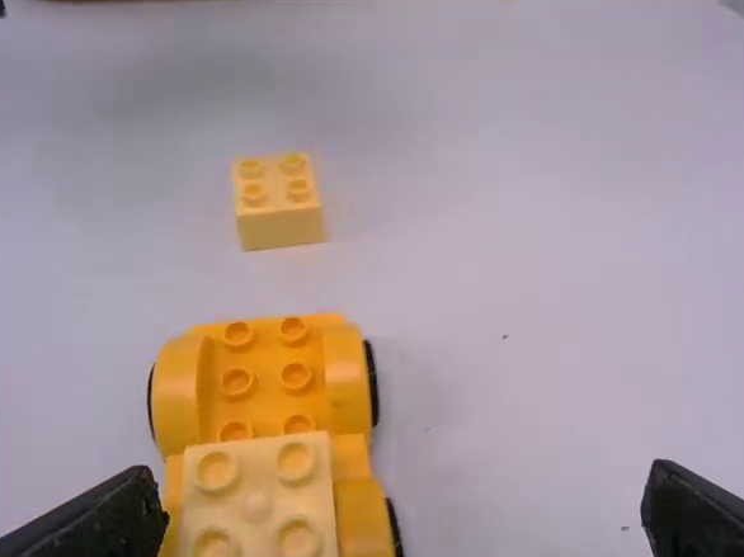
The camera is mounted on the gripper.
**Would the fingers be to the left of the pale yellow block near (x=255, y=519) in this picture? Format: JSON**
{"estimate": false}

**If I jog the gripper right, will it be heading away from the yellow car near (x=268, y=368)? Format: JSON**
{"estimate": true}

**To drag the pale yellow block near (x=255, y=519) across to the yellow car near (x=268, y=368), does it go up or down in the image? Format: JSON**
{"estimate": "up"}

